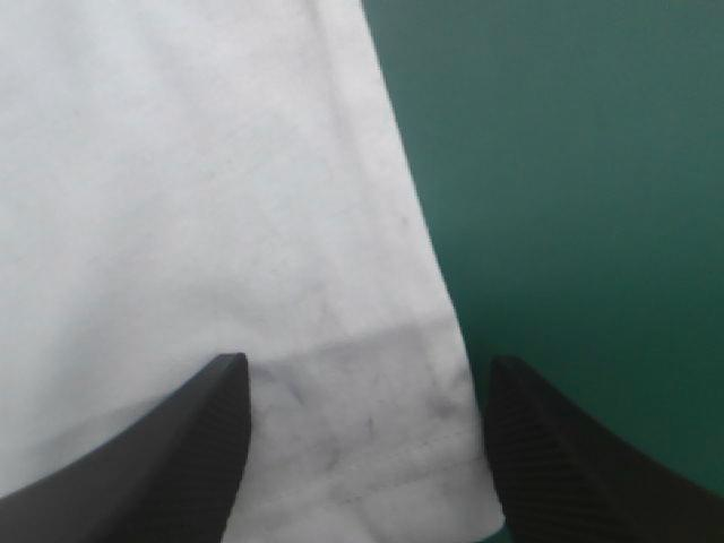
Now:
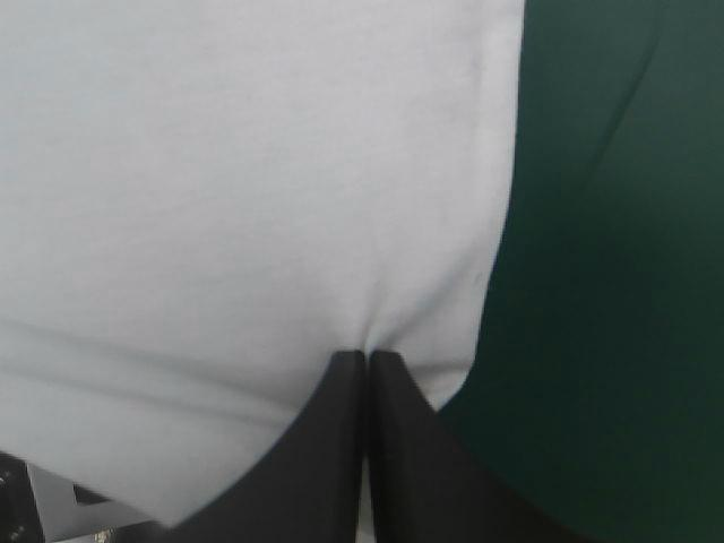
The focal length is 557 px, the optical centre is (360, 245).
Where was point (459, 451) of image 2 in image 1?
on the gripper
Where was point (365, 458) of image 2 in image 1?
on the gripper
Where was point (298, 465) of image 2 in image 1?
on the gripper
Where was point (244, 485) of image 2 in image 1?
on the gripper
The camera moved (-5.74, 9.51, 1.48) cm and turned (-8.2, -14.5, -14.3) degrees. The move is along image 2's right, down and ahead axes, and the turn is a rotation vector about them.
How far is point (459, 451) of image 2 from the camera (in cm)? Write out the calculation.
Same point in image 1: it moves with the camera, so can't triangulate
Depth ≈ 8.1 cm
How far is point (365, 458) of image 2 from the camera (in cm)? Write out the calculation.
Same point in image 1: it moves with the camera, so can't triangulate
Depth ≈ 11.2 cm
